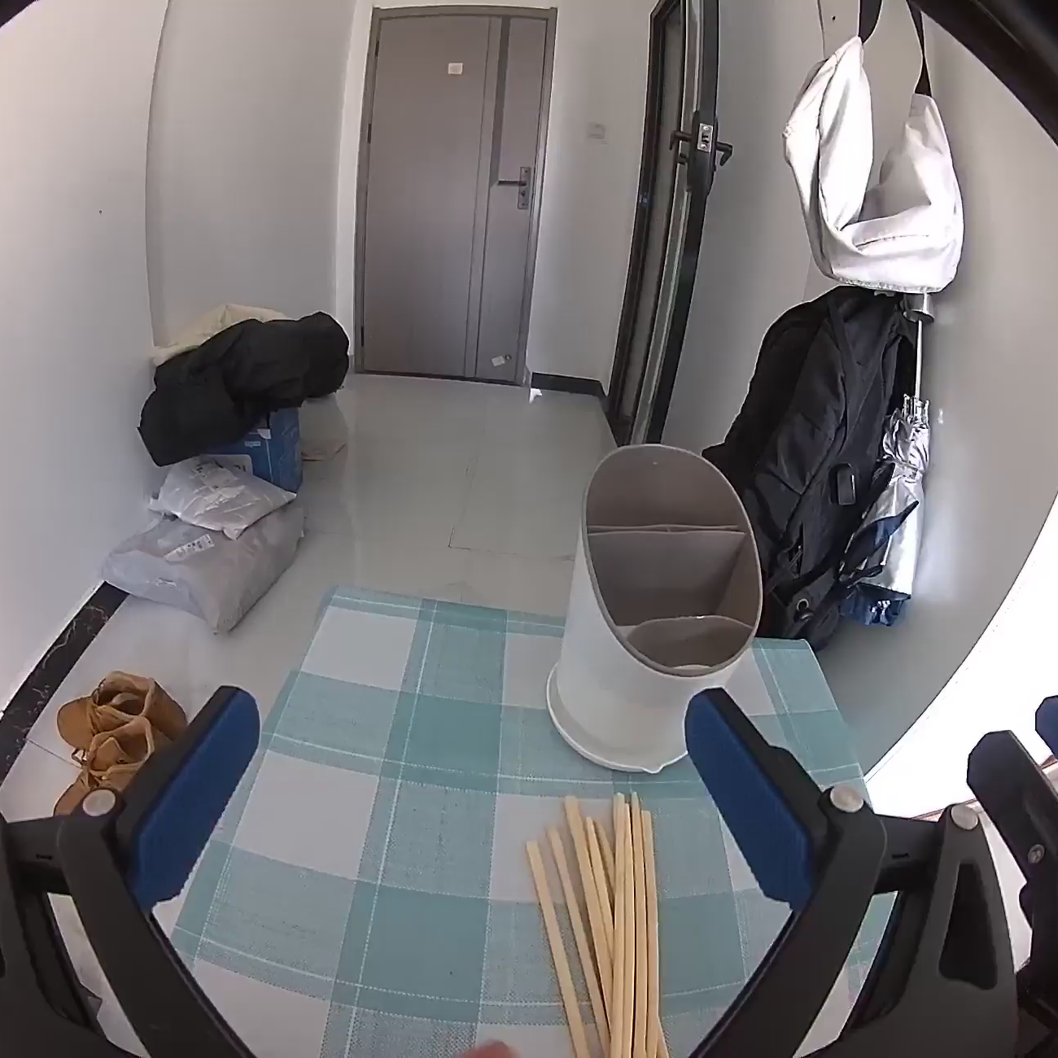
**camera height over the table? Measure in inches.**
11.0 in

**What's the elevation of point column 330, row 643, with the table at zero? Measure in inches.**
0.0 in

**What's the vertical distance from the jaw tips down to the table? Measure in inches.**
6.9 in

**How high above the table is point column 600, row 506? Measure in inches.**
5.9 in

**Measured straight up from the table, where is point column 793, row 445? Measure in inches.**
6.4 in

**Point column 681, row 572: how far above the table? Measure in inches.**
4.7 in

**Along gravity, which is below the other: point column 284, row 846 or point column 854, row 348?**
point column 284, row 846

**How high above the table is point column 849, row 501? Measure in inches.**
5.2 in

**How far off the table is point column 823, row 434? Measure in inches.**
7.3 in

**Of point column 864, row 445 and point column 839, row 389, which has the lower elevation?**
point column 864, row 445

